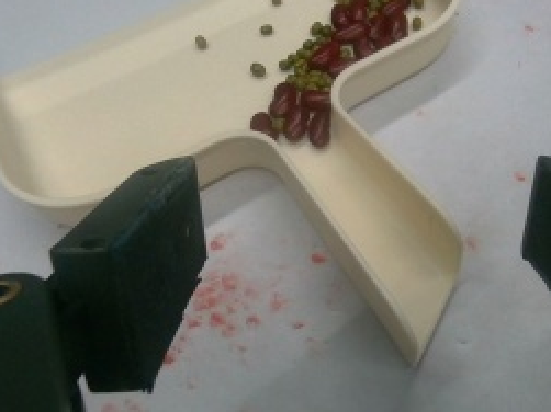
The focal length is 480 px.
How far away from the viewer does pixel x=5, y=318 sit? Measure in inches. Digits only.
2.8
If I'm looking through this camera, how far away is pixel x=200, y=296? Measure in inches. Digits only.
5.7
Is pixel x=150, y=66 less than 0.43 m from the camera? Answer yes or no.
yes
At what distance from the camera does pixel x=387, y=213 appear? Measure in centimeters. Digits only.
14.6
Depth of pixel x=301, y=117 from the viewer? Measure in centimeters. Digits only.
16.9
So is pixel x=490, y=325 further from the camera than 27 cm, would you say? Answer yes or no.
no
